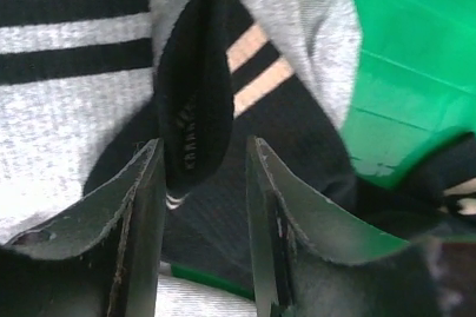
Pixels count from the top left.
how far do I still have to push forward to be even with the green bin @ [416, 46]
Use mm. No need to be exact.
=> 82
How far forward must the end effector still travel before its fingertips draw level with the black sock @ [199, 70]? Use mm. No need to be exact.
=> 29
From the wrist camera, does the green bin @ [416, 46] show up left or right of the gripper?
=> right
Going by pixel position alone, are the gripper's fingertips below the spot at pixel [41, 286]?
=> no
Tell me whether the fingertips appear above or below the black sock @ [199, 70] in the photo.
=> below
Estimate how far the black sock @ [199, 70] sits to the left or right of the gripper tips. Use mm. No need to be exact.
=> 2 left
